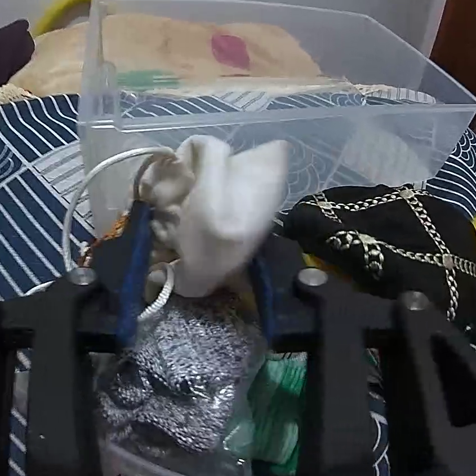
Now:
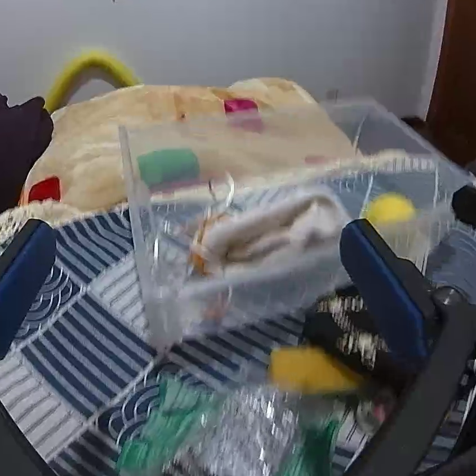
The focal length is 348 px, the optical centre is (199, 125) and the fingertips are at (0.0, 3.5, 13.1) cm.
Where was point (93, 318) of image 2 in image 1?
[30, 196]
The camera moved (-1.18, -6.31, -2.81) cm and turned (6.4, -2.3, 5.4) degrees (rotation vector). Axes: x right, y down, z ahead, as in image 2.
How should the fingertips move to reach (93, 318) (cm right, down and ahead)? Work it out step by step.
Same point in image 1: (30, 196)
Lens distortion: too large to triangulate
Depth ≈ 20.5 cm
Right of the camera ≈ -7.4 cm
Down from the camera ≈ 13.4 cm
From the fingertips = (right, down, depth) - fingertips = (-7.4, 13.4, 20.5) - (0.0, 3.5, 13.1) = (-7.4, 9.9, 7.4) cm
Between the fingers? no
